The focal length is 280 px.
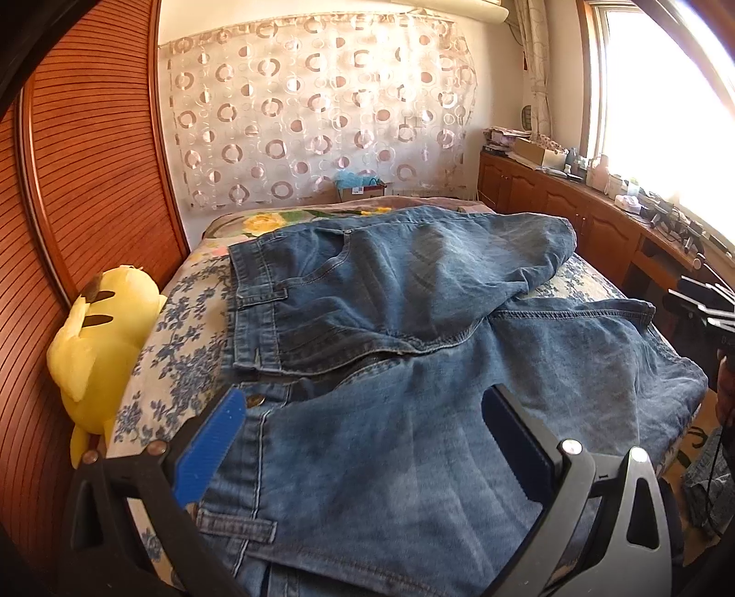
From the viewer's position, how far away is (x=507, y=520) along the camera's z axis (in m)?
0.113

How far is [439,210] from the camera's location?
0.472m

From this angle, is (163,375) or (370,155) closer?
(163,375)

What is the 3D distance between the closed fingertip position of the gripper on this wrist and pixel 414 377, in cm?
8.9

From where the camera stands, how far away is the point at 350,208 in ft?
4.348

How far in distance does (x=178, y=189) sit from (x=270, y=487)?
90.84 inches

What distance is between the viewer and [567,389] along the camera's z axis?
0.634 feet

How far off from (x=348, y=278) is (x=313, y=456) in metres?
0.208

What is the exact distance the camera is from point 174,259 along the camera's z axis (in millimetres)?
1010

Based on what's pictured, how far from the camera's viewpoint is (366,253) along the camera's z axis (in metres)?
0.352

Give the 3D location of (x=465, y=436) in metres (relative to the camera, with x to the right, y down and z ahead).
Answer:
(0.069, 0.091, 0.172)

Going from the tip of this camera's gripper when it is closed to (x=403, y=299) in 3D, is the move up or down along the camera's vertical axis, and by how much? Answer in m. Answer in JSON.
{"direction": "up", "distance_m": 0.041}

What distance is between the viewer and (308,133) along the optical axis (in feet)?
5.559

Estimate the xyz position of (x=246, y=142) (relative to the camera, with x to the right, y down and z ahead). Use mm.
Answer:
(-836, -1156, 1628)

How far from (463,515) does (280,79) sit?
7.168 ft

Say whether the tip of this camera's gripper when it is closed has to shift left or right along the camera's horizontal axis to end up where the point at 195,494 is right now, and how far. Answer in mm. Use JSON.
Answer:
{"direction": "left", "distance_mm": 49}

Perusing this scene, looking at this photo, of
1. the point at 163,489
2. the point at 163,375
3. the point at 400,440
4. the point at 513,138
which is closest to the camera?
the point at 163,489

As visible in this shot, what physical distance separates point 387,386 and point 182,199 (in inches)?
90.28

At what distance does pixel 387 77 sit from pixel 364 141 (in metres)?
0.540

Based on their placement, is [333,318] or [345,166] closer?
[333,318]

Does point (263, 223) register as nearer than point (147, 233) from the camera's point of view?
No

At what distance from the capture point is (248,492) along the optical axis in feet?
0.462

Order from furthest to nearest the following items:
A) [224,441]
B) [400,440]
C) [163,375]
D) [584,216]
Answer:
[584,216]
[163,375]
[400,440]
[224,441]

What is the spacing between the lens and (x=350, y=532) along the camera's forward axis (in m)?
0.121

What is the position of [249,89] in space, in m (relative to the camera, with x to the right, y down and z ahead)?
(-0.793, -1.480, 1.388)

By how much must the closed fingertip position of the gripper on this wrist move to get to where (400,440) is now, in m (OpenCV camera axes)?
(0.025, 0.058, 0.046)

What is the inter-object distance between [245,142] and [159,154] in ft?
3.192
